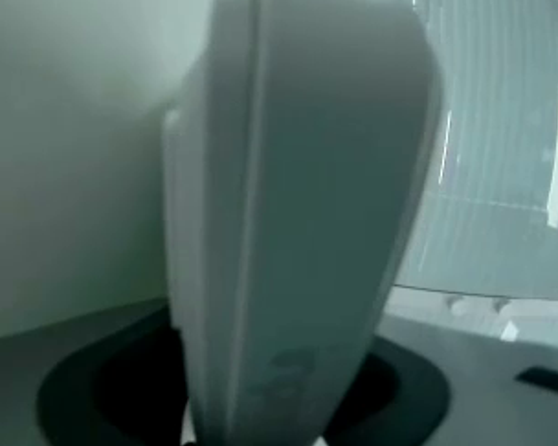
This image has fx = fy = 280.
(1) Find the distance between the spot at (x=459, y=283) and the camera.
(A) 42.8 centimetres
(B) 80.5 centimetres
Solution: A
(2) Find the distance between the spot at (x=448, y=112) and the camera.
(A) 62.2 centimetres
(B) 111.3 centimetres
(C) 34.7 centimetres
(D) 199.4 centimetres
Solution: C
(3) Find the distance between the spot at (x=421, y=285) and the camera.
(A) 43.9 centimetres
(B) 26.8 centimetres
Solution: A
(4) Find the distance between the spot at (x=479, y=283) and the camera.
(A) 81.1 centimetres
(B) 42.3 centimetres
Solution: B
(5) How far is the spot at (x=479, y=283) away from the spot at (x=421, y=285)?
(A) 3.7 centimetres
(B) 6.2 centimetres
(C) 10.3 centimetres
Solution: C
